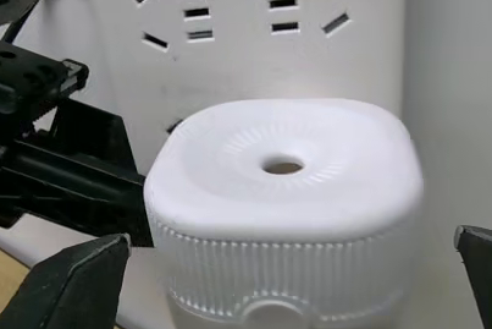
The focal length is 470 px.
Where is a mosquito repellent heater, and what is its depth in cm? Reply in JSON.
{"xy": [285, 235], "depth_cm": 8.2}
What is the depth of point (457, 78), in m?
0.15
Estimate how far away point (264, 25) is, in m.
0.12
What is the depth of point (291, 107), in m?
0.12
